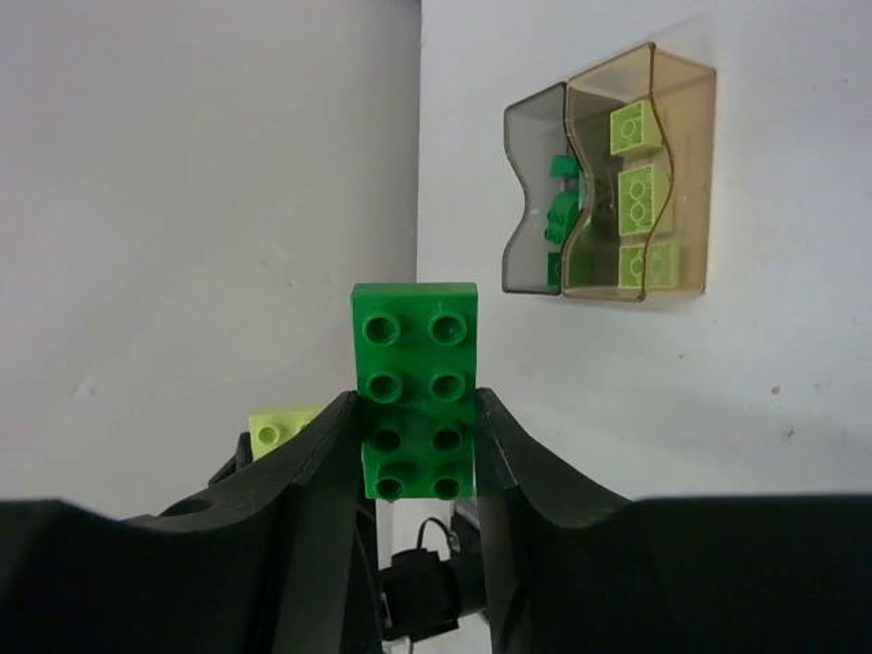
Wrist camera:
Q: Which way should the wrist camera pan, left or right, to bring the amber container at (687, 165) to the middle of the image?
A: right
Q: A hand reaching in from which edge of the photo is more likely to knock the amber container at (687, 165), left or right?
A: right
